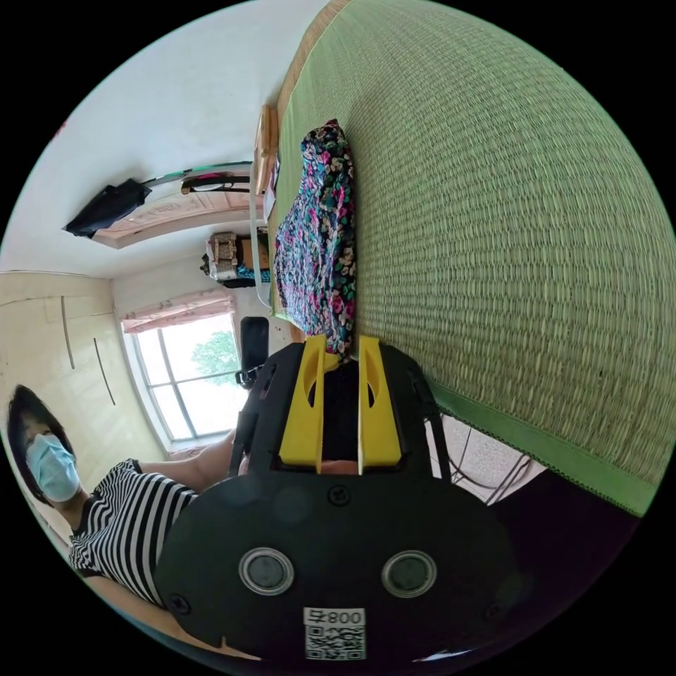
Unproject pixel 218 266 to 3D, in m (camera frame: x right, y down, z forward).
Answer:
(-1.715, -1.095, 2.353)

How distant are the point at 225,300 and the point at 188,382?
1.99m

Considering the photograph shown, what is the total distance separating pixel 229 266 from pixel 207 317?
1.25 meters

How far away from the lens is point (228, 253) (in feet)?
7.79

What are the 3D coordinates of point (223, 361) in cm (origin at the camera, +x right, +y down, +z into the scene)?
(-239.6, 33.3, 363.7)

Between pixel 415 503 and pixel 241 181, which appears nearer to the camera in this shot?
pixel 415 503

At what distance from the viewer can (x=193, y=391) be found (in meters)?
3.56

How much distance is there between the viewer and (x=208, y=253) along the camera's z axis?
2262mm

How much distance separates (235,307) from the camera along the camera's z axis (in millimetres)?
3351

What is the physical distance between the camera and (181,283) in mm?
2758

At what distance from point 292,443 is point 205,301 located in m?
3.89

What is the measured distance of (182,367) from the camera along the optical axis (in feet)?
10.98

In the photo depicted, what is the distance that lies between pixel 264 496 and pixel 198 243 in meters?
3.50

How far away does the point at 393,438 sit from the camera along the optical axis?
0.221ft

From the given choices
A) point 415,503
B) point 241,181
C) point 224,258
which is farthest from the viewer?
point 224,258

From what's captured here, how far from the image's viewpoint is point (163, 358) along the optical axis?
3139mm

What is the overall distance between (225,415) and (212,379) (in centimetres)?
91.2

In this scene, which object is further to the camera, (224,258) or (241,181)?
(224,258)

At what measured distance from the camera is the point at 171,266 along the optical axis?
8.471 feet

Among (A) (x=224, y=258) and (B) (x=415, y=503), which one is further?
(A) (x=224, y=258)

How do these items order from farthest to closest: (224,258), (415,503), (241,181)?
(224,258) > (241,181) > (415,503)

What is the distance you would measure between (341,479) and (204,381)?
4635 millimetres

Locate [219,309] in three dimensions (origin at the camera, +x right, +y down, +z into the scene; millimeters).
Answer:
(-2219, -646, 3199)
